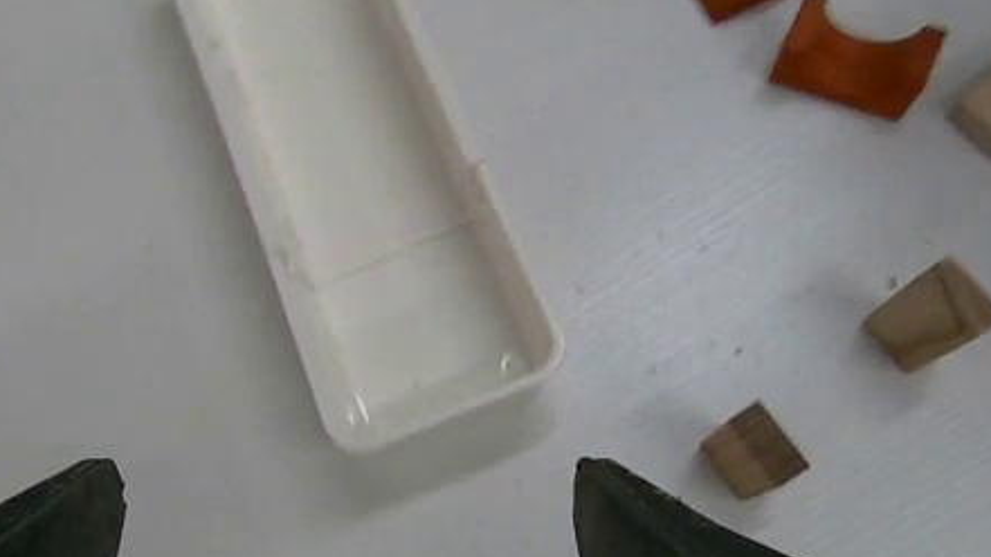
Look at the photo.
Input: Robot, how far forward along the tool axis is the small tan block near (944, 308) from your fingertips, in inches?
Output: Roughly 5.3in.
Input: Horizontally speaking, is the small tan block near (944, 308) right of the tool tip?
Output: Yep.
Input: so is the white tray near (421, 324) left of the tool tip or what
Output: Nope.
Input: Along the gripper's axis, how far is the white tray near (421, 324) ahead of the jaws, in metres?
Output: Roughly 0.193m.
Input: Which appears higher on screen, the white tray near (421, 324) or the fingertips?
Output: The white tray near (421, 324).
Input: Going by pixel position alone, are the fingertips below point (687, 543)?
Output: Nope.
